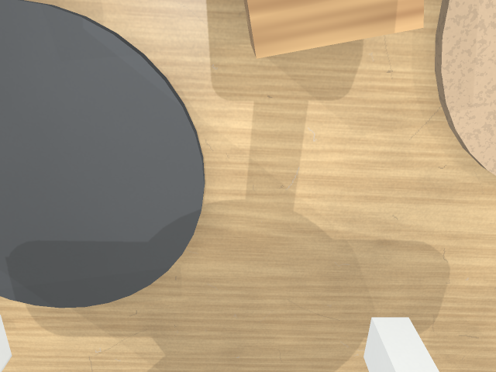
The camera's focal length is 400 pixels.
1. From the TCP, which is closer: the coaster near (88, 162) or the spot at pixel (192, 232)?
spot at pixel (192, 232)
2. Along the gripper frame's vertical axis, how far is the spot at pixel (287, 66) from where the gripper points (cm)? Digits only. Count up as positive.
6.2
3. how far do I still have to push forward to be even with the spot at pixel (287, 66)
I need it in cm. Digits only.
3.6
